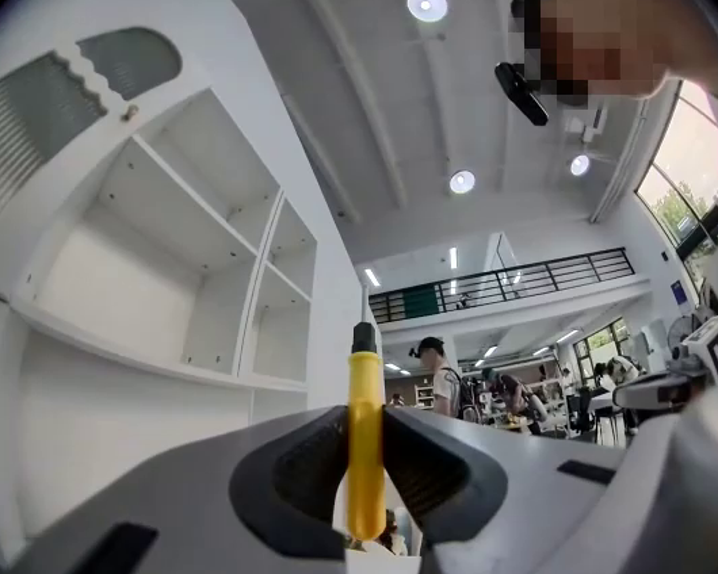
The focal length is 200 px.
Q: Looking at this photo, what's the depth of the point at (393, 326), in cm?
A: 422 cm
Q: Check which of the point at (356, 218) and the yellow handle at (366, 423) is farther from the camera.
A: The point at (356, 218)
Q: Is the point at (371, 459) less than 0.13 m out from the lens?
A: Yes
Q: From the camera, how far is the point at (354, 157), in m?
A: 4.54 m
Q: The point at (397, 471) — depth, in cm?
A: 8 cm
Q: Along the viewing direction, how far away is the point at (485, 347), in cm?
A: 489 cm
